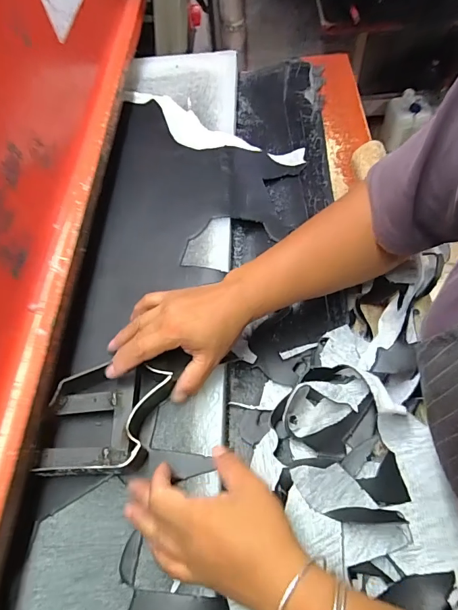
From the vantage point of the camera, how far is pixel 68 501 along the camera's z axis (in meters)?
0.37

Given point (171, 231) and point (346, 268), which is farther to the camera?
point (171, 231)

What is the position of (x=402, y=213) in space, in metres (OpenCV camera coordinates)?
(0.142, -0.074, 0.323)

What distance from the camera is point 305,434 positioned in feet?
1.33

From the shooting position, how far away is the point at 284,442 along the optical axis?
0.42 metres

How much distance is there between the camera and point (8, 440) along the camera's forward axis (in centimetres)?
33.6

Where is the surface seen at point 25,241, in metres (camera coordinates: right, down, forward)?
(-0.204, -0.063, 0.399)

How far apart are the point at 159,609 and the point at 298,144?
623 mm

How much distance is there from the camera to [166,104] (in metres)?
0.69

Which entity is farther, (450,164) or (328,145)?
(328,145)

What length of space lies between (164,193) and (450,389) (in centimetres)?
46.5

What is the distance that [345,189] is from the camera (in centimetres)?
58.4

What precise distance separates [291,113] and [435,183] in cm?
45.7

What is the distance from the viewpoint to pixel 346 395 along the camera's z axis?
1.323 feet

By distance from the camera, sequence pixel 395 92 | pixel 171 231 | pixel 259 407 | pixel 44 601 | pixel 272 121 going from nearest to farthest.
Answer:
pixel 44 601, pixel 259 407, pixel 171 231, pixel 272 121, pixel 395 92

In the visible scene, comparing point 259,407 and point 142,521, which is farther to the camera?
point 259,407

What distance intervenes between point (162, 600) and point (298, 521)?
0.13m

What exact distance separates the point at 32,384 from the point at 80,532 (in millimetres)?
141

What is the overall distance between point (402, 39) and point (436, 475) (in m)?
1.74

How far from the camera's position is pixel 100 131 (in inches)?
21.80

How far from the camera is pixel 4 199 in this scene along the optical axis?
36.6 centimetres

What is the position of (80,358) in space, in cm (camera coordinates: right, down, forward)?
(-17.1, 6.2, 45.6)

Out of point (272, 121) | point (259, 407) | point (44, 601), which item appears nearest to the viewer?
point (44, 601)
